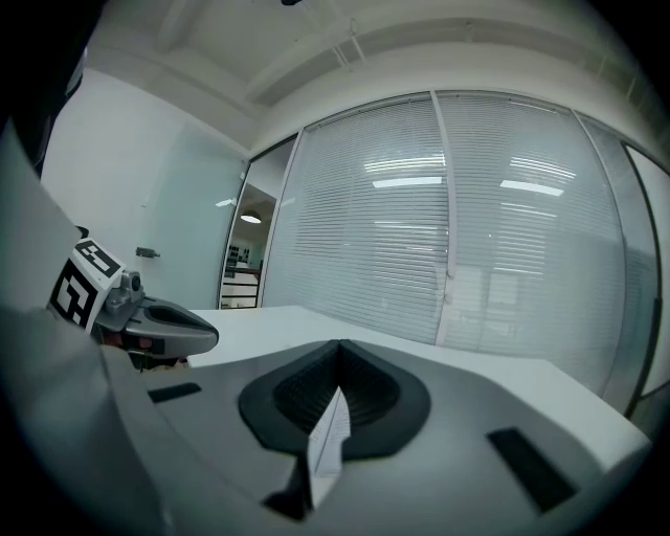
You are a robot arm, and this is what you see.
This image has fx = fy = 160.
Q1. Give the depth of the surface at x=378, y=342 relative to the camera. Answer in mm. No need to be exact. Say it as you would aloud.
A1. Four hundred ninety-six millimetres.

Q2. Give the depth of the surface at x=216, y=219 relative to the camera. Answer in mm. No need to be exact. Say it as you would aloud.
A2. One thousand four hundred forty-five millimetres.

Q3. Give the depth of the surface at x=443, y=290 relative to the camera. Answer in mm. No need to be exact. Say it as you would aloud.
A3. Five hundred forty-four millimetres.

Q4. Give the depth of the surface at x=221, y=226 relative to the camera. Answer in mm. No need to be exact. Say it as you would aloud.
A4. One thousand five hundred three millimetres.

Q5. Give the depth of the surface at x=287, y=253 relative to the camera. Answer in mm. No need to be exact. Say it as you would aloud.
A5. Nine hundred ninety-six millimetres.

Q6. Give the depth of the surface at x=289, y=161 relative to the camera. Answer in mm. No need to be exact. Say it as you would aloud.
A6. One thousand one hundred seventy-seven millimetres.

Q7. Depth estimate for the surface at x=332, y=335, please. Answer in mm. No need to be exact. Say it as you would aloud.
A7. Five hundred twelve millimetres.

